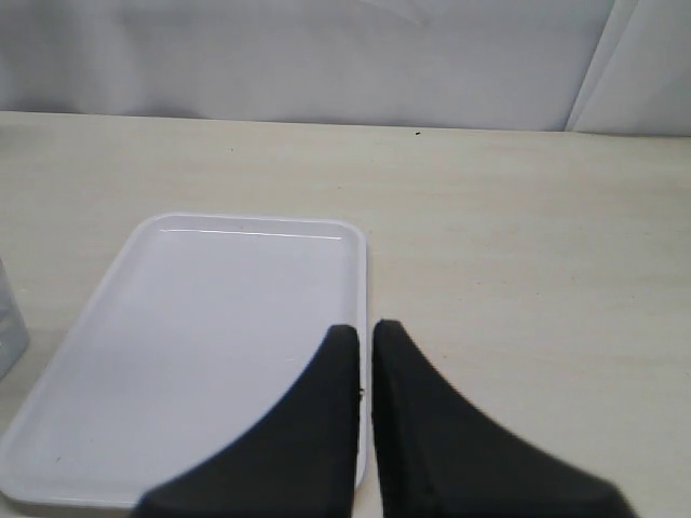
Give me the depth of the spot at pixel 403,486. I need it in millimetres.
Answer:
66 mm
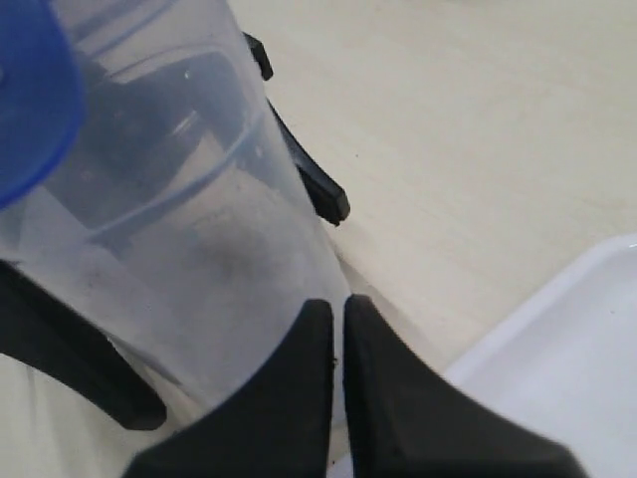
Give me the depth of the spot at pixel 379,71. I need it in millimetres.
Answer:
342 mm
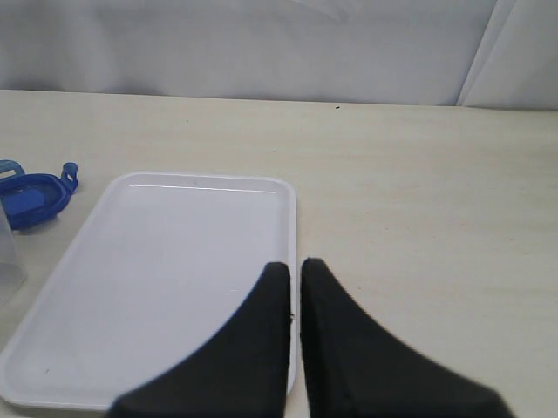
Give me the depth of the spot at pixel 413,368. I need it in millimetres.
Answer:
63 mm
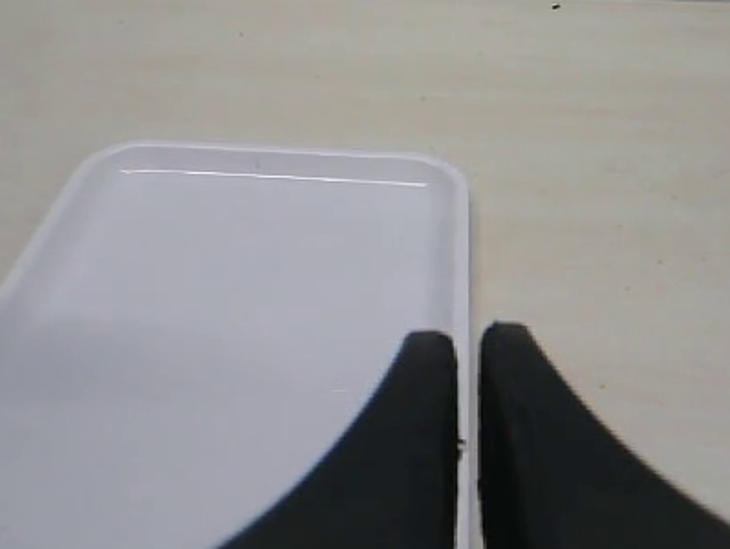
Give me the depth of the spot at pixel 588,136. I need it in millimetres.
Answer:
510 mm
